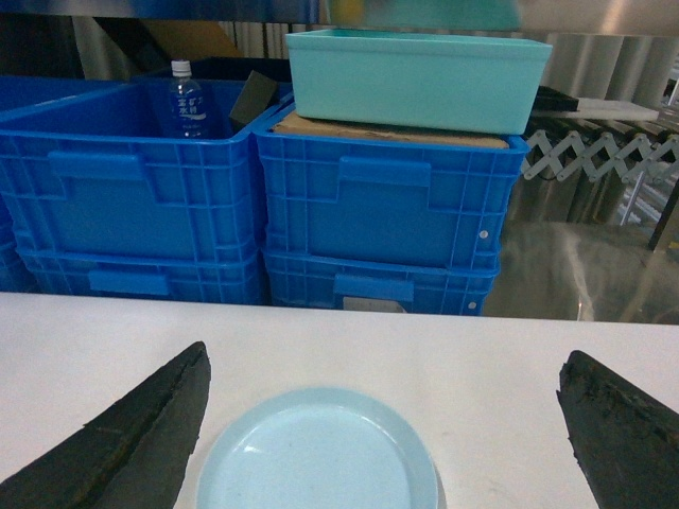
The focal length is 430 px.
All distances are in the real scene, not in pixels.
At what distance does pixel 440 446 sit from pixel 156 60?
1306 mm

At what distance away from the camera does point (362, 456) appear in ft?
1.187

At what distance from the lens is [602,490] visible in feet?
0.283

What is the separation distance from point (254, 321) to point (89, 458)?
0.460 meters

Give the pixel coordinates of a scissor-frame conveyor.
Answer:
[595,147]

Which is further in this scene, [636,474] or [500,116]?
[500,116]

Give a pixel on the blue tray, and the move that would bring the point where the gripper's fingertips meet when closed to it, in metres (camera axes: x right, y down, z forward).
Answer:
(318,457), offset (-0.033, 0.139, 0.258)

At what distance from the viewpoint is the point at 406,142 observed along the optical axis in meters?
0.477

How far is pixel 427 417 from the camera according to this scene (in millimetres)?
404

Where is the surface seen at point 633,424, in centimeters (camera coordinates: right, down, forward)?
(5.2, 2.9, 7.7)

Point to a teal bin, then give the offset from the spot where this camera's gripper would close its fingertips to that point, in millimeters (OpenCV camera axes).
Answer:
(415, 75), offset (73, -252, 411)

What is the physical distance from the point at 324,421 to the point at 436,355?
0.156 meters

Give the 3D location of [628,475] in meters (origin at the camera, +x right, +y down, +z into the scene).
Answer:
(0.052, 0.039, 0.079)

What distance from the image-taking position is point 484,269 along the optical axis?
54.3cm

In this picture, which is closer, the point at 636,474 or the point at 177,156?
the point at 636,474

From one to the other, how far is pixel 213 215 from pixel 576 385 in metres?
0.464

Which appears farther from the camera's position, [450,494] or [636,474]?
[450,494]

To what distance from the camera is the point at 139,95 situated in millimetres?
795

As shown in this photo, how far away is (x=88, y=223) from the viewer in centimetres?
51.7

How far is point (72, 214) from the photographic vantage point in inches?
20.18
